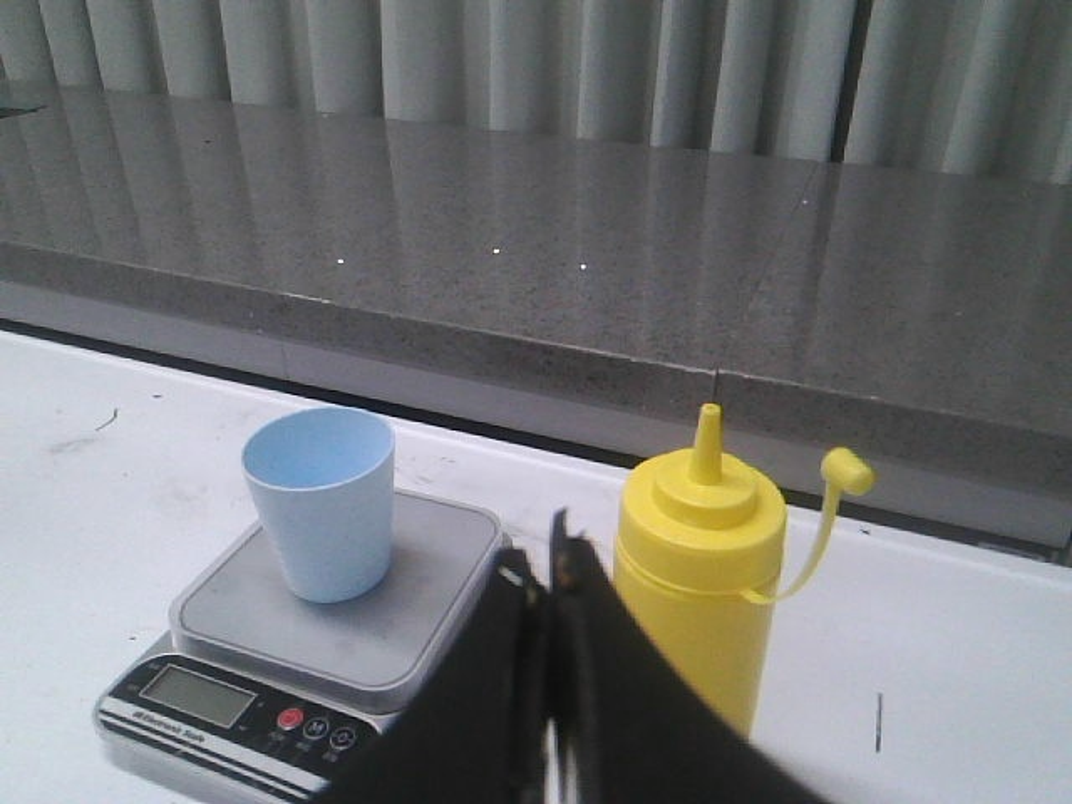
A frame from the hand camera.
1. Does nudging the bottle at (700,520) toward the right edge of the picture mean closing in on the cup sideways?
No
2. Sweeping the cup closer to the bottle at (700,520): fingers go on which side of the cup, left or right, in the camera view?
Left
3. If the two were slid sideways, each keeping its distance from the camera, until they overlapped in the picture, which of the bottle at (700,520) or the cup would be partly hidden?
The cup
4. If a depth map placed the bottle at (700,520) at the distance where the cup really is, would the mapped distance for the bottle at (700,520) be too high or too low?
Too high
